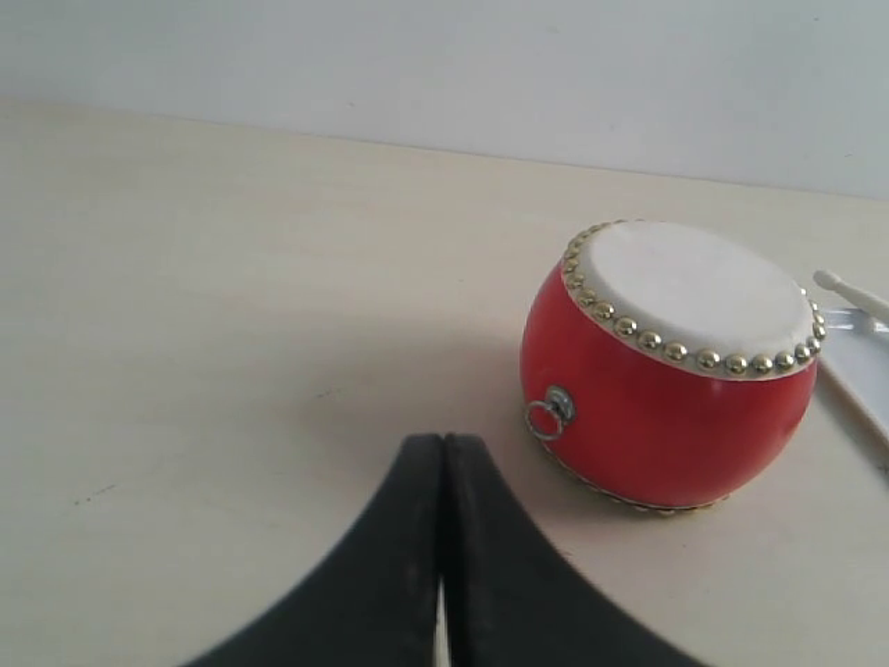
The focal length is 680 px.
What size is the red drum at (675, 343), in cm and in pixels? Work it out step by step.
True size ≈ 14.3 cm
Endpoints: (602, 491), (727, 240)
Apparent size = √((727 − 602)² + (491 − 240)²) = 280 px
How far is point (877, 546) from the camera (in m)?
0.346
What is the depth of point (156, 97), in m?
0.645
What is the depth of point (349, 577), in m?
0.074
